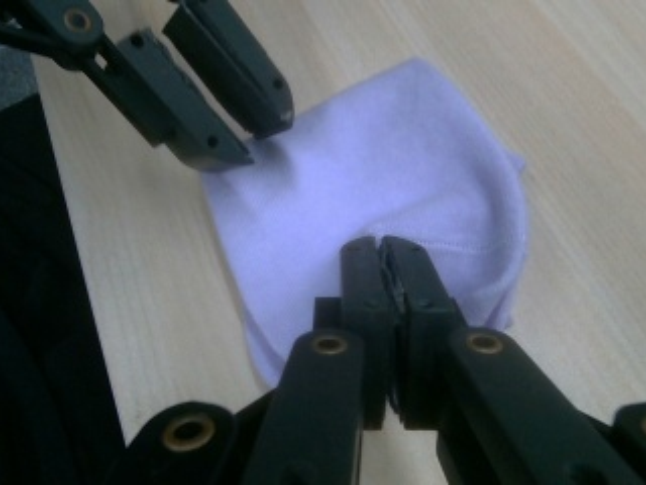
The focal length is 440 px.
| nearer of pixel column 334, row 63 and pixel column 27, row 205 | Pixel column 334, row 63 |
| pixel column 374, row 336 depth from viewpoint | 0.072 meters |
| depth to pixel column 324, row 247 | 0.115 meters |
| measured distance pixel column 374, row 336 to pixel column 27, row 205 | 0.287 meters |
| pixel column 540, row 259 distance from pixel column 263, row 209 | 0.087 meters |
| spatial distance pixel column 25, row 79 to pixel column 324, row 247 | 1.057 meters |
